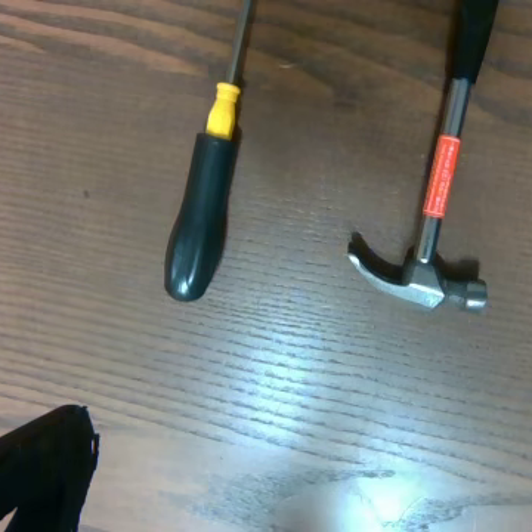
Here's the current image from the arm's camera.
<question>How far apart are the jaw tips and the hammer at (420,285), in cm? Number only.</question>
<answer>13.3</answer>
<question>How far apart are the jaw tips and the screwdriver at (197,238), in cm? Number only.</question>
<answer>14.1</answer>
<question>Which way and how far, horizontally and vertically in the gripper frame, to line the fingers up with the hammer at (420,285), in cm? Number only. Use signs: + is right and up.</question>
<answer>[4.1, -3.2]</answer>
